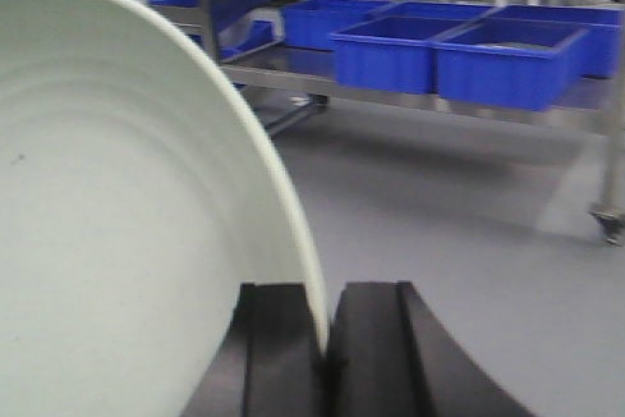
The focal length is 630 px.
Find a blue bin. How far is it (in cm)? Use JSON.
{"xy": [513, 64], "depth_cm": 183.9}
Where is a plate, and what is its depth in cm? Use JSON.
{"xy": [104, 189], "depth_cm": 17.0}
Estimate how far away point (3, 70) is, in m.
0.177
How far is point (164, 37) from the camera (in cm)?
14.3
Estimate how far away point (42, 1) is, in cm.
16.3
